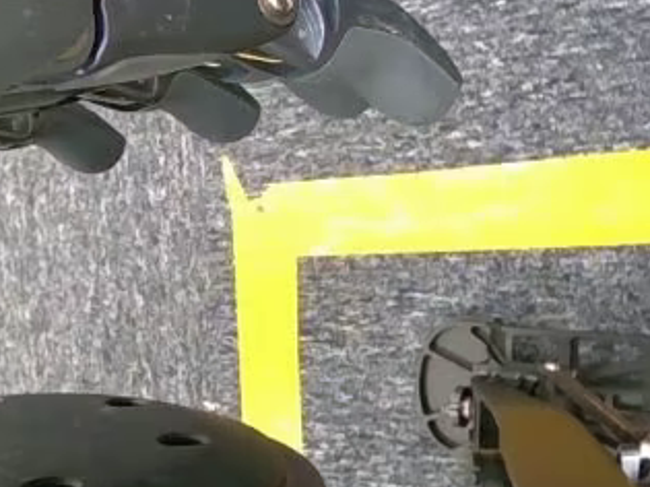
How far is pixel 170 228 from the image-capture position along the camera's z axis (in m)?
0.68

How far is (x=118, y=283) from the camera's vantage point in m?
0.71

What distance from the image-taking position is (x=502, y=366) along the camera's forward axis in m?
0.53

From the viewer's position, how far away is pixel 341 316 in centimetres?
60.5

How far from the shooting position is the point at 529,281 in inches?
21.14

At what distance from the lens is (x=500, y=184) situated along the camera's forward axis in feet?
1.79

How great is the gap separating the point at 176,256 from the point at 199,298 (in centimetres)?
3.8

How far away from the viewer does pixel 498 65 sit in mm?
548

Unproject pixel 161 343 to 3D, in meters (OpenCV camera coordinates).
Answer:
(-0.130, 0.079, 0.691)

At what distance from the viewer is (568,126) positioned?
526 millimetres

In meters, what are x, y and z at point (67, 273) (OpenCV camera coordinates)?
(-0.222, 0.026, 0.743)

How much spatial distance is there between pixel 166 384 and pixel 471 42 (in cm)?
34.1

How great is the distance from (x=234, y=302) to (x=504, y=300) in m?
0.20

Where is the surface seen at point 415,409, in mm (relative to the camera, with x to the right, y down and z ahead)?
(56, 107, 577)

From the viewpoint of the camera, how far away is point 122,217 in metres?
0.71
